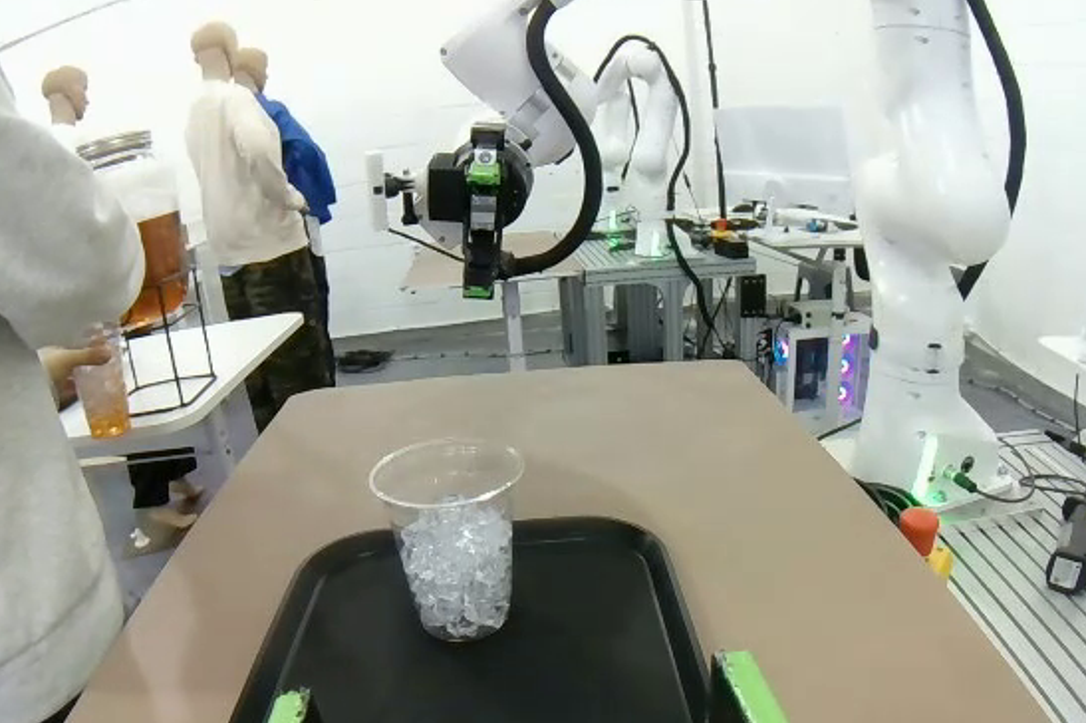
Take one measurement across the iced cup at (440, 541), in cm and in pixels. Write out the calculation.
Physical span ~ 12.4 cm
Edges: (431, 634), (450, 439)
Span in the image = sqrt((450 - 431)**2 + (634 - 439)**2) = 196 px
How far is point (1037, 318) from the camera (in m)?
2.46
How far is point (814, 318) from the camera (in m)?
2.49
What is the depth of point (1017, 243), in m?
2.49
